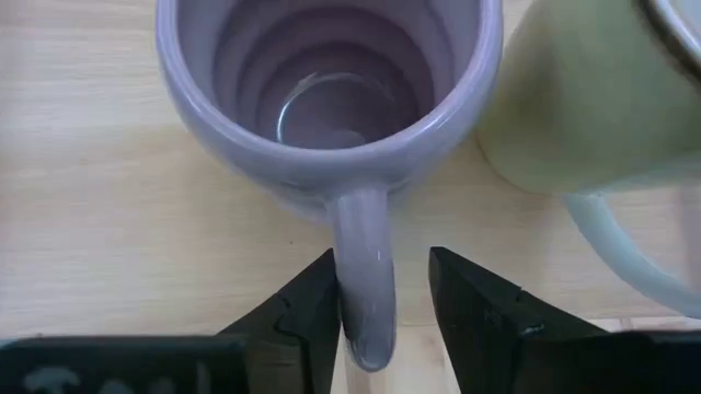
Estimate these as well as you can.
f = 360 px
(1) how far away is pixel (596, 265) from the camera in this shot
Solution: Estimated at 17.8 cm.
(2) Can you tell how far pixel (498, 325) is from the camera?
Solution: I'd say 6.5 cm.
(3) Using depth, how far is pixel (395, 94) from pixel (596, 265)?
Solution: Estimated: 13.3 cm.
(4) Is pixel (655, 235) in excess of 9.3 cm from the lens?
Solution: yes
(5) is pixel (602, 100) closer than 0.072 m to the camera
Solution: no
